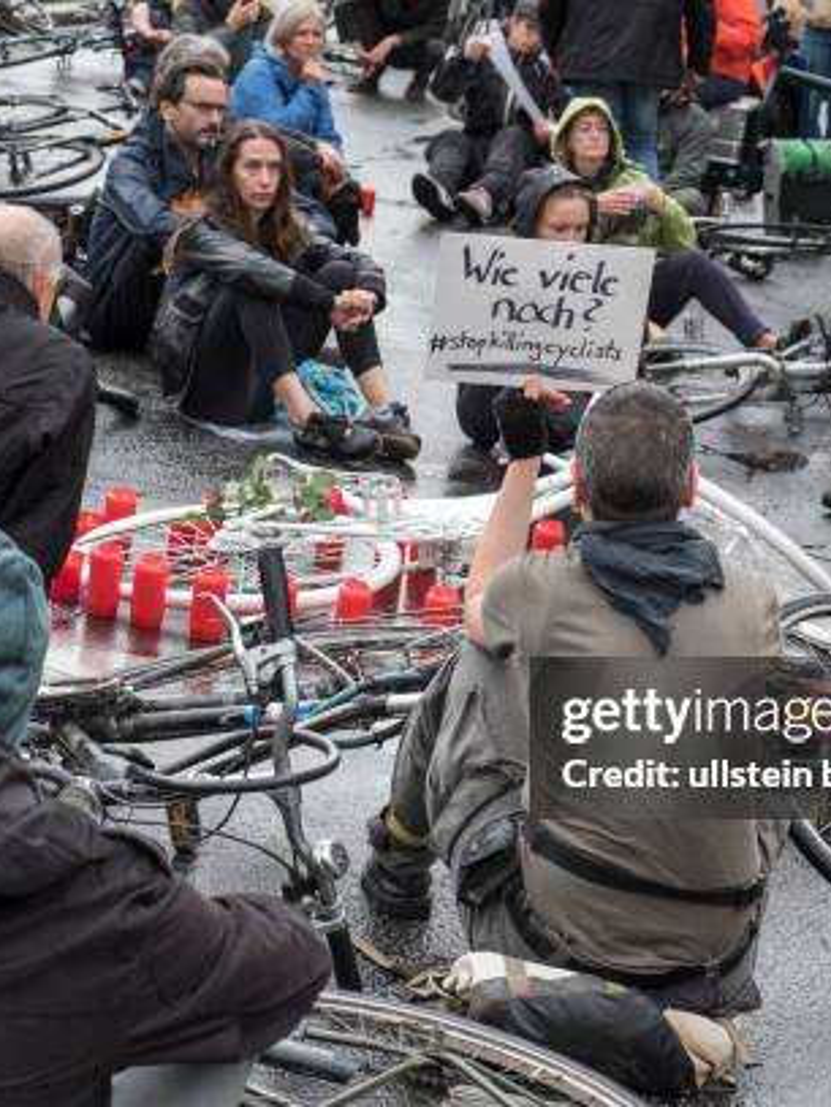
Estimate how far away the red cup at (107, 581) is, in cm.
759.4
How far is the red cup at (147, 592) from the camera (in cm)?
753.9
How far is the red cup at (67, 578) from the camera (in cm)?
771.1
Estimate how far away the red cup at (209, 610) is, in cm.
743.8
